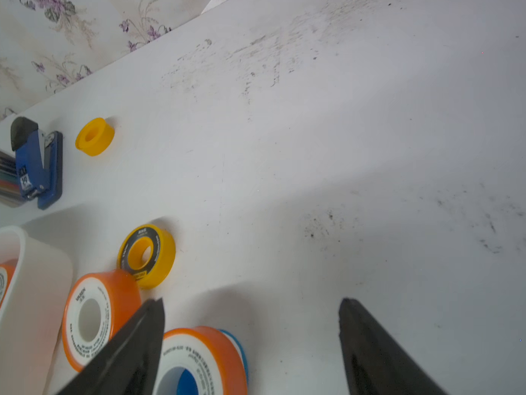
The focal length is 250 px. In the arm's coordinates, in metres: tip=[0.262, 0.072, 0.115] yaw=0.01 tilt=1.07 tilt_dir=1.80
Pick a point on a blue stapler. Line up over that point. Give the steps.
Blue stapler: at (37, 147)
Spot straight below the gripper: (303, 326)
Offset right in the picture ~ -0.380 m
Offset up in the picture ~ 0.223 m
Picture right, in the arm's axes = (cos(yaw), sin(yaw)) = (cos(0.01), sin(0.01)) = (1.000, 0.010)
Picture up, in the arm's axes = (-sin(yaw), cos(yaw)) = (-0.010, 1.000)
Move = offset right * picture right + offset up * picture up = -0.380 * (1.000, 0.010) + 0.223 * (-0.010, 1.000) = (-0.382, 0.219) m
Target = tip + move = (0.262, 0.072) + (-0.382, 0.219) = (-0.120, 0.291) m
Distance to move = sqrt((-0.382)**2 + 0.219**2) = 0.440 m
Lined up before the move (within 0.02 m)? 0.440 >= 0.02, so no
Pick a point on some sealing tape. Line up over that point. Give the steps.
Sealing tape: at (103, 302)
Spot straight below the gripper: (303, 326)
Offset right in the picture ~ -0.157 m
Offset up in the picture ~ 0.015 m
Picture right, in the arm's axes = (cos(yaw), sin(yaw)) = (cos(0.01), sin(0.01)) = (1.000, 0.010)
Picture up, in the arm's axes = (-sin(yaw), cos(yaw)) = (-0.010, 1.000)
Move = offset right * picture right + offset up * picture up = -0.157 * (1.000, 0.010) + 0.015 * (-0.010, 1.000) = (-0.157, 0.013) m
Target = tip + move = (0.262, 0.072) + (-0.157, 0.013) = (0.105, 0.085) m
Distance to move = sqrt((-0.157)**2 + 0.013**2) = 0.158 m
Lined up before the move (within 0.02 m)? 0.158 >= 0.02, so no
